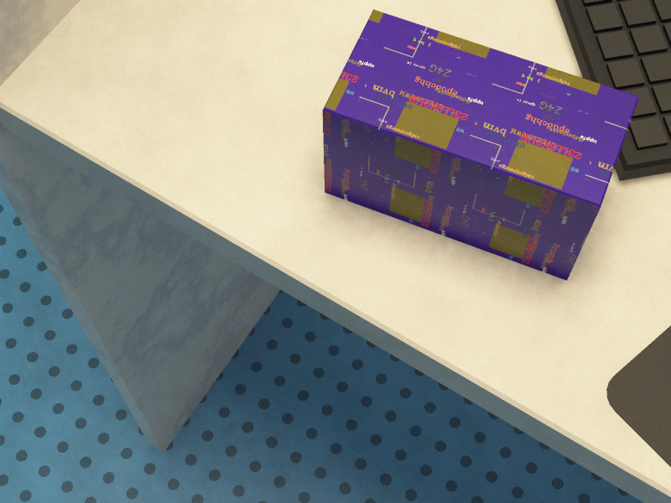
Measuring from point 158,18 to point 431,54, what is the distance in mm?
186

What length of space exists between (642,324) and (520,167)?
0.369ft

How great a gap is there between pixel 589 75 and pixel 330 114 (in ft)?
0.55

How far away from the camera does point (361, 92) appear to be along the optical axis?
0.49 m

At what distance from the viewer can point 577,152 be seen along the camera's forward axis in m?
0.48

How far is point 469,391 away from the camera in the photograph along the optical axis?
527mm

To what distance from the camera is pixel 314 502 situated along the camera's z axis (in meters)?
1.17

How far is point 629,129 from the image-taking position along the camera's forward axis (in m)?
0.56

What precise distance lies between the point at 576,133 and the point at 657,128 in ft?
0.31

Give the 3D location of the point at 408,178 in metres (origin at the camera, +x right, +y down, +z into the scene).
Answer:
(0.035, -0.035, 0.509)

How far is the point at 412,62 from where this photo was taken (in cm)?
49.8

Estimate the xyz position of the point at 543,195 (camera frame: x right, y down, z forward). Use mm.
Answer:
(93, -25, 475)

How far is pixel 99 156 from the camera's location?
0.57 metres

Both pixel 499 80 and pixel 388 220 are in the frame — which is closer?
pixel 499 80

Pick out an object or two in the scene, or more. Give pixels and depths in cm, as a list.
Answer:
- box (472, 142): 47.9 cm

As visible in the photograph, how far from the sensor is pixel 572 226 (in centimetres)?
48.8

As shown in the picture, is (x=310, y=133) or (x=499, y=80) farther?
(x=310, y=133)

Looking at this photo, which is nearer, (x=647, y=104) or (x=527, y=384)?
(x=527, y=384)
